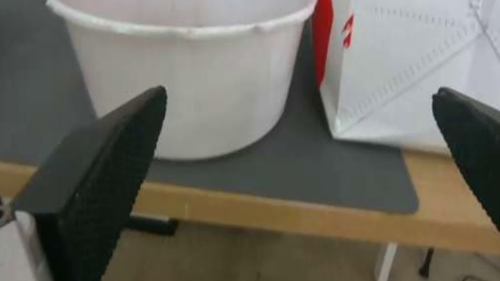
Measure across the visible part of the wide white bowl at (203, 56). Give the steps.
True span ≈ 15.7 cm
Opposite edges: (77, 56), (295, 56)
Span in the image = 295 - 77 = 218 px
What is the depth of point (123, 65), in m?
0.20
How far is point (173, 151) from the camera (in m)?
0.23
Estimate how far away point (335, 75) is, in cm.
26.9
